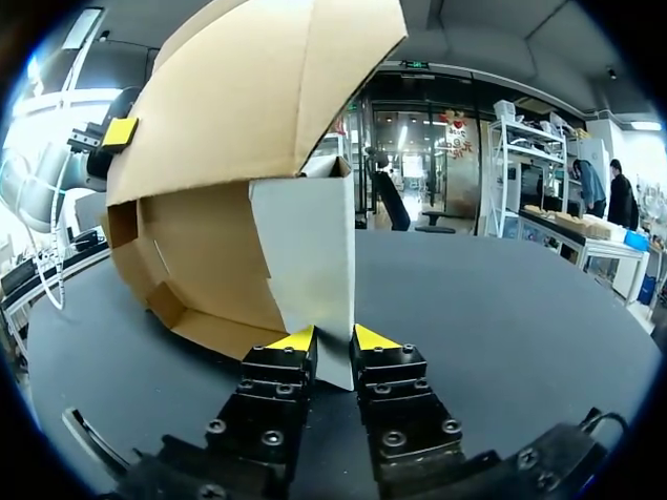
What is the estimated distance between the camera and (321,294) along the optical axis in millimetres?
95

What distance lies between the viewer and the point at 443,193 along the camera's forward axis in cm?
287.2

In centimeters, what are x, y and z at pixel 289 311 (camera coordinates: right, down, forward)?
(-2.3, 3.2, 10.9)

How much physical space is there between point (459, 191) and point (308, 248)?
3.33 metres

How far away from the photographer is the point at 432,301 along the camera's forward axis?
227 mm

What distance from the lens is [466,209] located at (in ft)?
9.17

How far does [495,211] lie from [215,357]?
10.529 ft

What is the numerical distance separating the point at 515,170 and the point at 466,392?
9.580ft

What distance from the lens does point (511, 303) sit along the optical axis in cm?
19.8

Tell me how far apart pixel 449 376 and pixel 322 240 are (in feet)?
0.46

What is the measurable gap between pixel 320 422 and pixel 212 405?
0.246 feet

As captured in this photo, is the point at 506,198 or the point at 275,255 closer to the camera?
the point at 275,255

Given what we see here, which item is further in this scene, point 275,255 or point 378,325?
point 378,325

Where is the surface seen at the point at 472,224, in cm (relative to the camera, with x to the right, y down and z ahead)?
(208.5, -38.7, 284.6)

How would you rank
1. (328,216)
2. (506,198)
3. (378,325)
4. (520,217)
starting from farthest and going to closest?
(506,198)
(520,217)
(378,325)
(328,216)

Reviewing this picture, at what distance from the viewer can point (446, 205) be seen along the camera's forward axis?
291.4 cm

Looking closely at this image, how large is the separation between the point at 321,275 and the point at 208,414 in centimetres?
12.6

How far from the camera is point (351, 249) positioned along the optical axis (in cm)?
8.3

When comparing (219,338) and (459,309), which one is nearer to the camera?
(219,338)

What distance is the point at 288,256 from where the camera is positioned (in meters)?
0.09

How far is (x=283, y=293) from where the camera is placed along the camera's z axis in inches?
4.10

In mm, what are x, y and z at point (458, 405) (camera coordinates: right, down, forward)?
(81, 102, 100)

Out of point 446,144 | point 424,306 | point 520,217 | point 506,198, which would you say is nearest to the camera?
point 424,306
